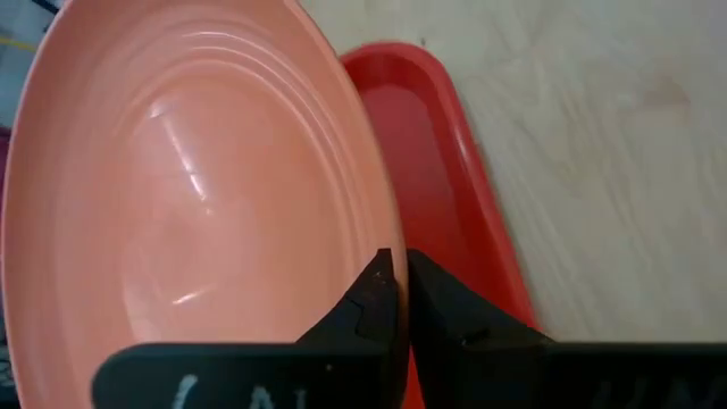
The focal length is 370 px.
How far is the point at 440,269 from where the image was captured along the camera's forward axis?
3.57 inches

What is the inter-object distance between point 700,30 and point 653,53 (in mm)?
19

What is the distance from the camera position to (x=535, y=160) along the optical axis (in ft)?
0.641

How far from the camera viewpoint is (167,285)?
0.157 m

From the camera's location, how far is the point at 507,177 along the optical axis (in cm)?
20.1

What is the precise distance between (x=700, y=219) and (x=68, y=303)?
0.945 ft

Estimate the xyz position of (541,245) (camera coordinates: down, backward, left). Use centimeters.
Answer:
(1.9, -18.2, -8.7)

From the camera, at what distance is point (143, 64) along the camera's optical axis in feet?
0.512

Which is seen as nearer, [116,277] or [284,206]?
[284,206]

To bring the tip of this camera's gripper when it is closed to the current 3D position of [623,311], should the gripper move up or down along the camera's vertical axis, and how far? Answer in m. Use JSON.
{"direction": "down", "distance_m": 0.026}

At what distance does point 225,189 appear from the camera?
0.475 feet

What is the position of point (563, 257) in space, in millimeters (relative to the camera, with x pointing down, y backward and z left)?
(24, -175, -95)

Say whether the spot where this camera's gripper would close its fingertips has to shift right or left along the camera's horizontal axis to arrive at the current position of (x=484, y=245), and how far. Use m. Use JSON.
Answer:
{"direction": "right", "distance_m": 0.048}

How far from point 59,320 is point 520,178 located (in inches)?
9.50

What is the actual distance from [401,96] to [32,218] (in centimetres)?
21.4

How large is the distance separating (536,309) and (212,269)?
0.147 m

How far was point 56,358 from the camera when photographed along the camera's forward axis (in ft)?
0.563

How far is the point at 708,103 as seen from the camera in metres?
0.164

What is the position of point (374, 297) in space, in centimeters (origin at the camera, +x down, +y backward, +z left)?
(1.8, -7.4, -0.2)

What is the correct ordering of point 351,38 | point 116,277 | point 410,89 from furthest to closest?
point 351,38 > point 410,89 > point 116,277

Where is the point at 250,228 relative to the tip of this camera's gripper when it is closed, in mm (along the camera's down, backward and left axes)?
(-11, -31, 54)

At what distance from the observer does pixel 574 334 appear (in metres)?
0.164

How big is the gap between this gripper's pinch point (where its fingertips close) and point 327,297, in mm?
30

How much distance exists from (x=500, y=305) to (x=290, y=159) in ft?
0.389

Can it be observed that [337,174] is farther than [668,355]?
Yes

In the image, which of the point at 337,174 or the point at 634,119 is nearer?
the point at 337,174

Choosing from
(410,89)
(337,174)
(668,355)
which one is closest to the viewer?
(668,355)
